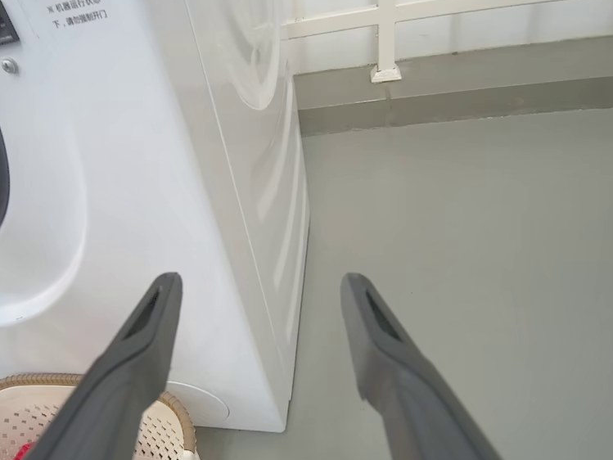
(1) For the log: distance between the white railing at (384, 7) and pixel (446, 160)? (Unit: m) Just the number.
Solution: 0.415
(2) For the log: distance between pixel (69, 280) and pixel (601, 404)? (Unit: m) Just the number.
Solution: 0.545
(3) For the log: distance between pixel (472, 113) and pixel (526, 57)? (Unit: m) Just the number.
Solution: 0.220
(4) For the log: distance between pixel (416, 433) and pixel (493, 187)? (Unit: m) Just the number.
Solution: 0.783
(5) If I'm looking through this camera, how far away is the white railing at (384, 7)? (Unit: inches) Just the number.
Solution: 38.1
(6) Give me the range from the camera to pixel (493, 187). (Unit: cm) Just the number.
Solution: 77.2
